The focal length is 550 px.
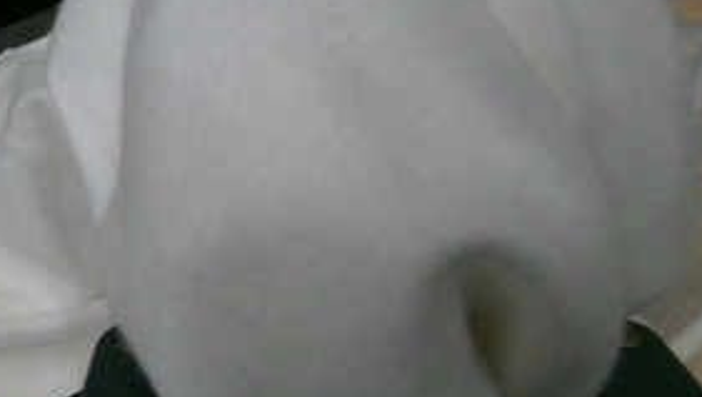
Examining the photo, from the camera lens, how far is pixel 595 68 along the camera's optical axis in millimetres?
70

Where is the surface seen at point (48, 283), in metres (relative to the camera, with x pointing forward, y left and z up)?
(0.099, 0.058, -0.016)

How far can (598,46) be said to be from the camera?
7.0cm

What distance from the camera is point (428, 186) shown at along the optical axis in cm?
5.8

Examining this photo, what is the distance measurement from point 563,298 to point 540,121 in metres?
0.02

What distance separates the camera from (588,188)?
6.4 cm

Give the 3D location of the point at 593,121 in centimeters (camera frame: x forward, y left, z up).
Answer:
(6.9, -2.9, 0.9)

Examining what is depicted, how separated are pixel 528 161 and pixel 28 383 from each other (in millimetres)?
95

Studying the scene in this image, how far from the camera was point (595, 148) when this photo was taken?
0.07 metres

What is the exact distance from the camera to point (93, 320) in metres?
0.10

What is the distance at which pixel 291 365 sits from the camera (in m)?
0.06

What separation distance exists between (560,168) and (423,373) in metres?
0.03

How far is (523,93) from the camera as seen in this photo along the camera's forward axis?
0.06m

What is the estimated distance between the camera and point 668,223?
73 mm

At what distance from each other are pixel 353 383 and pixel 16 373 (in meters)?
0.08

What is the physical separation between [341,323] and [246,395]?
0.01 m

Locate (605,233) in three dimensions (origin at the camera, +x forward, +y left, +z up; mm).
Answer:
(64, -28, -4)
